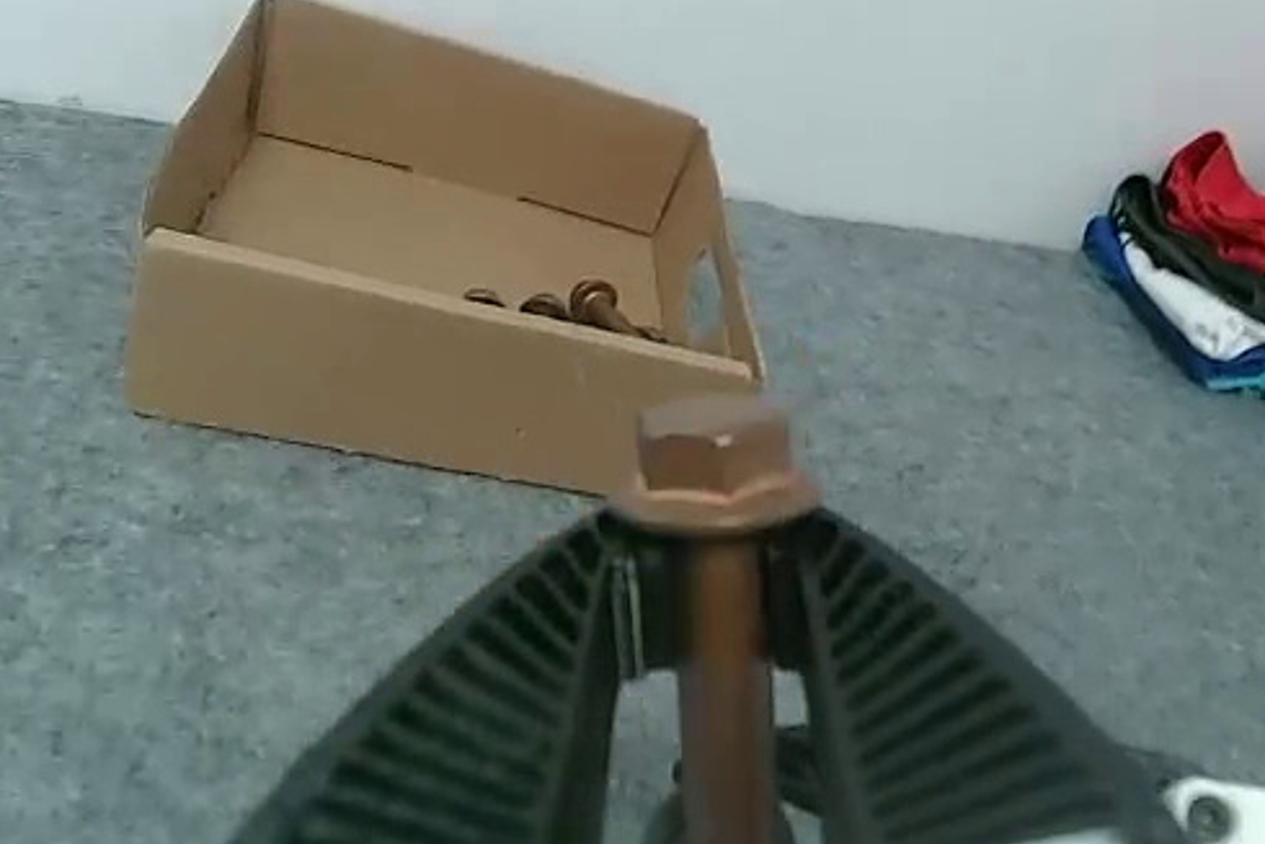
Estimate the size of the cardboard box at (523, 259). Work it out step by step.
Physical size ≈ 19.8 cm
Edge pixels: (150, 192), (744, 300)
Size in the image = sqrt((744 - 150)^2 + (300 - 192)^2) = 604 px
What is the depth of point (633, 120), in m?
0.52
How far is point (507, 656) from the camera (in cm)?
10.0
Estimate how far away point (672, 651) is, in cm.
11.5
